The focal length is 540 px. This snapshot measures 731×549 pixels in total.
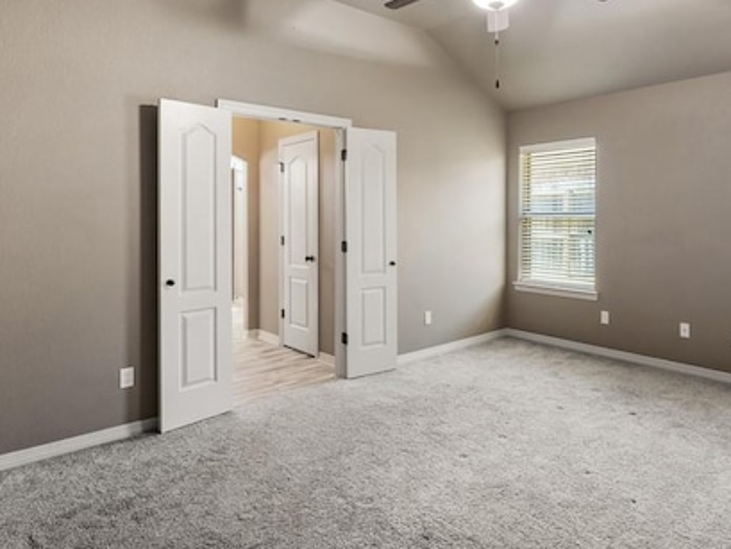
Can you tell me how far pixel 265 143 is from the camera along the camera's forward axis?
607 centimetres

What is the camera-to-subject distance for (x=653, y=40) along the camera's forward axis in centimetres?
397

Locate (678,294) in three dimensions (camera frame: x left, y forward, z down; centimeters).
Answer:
(-278, 447, 18)

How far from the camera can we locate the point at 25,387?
336cm

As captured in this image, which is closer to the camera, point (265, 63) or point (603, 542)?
point (603, 542)

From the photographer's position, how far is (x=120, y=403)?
3680 millimetres

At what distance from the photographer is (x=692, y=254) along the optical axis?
434 cm

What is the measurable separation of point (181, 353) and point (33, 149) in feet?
4.87

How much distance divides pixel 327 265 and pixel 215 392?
65.5 inches

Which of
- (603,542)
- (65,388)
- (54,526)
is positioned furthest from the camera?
(65,388)

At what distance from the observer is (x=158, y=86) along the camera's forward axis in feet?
12.0

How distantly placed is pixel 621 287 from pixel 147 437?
4.11m

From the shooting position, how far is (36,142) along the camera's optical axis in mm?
3287

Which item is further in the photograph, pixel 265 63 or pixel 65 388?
pixel 265 63

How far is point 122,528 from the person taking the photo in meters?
2.63

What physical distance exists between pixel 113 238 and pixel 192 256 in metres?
0.46

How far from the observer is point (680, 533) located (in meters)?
2.26

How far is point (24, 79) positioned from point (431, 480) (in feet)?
10.4

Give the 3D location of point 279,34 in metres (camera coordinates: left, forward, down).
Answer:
(0.65, 4.15, -1.86)

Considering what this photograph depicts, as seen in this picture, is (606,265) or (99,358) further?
(606,265)

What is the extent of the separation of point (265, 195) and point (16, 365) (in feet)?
10.6

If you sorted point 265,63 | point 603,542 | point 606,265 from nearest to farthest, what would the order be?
point 603,542 → point 265,63 → point 606,265

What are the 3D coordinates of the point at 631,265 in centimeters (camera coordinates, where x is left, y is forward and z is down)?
(-253, 481, -8)
